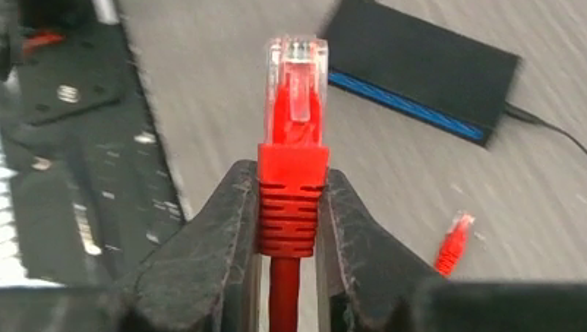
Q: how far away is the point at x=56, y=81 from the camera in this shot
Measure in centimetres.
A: ~44.5 cm
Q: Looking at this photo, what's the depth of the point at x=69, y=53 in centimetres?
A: ~45.4 cm
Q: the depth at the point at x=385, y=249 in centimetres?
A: ~9.4 cm
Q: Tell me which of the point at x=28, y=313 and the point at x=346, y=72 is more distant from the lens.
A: the point at x=346, y=72
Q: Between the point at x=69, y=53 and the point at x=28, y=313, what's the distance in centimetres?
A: ~45.3 cm
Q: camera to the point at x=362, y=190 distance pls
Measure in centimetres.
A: ~42.7 cm
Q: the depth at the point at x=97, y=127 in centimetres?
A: ~43.9 cm
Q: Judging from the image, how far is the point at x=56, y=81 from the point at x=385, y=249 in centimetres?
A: ~40.2 cm
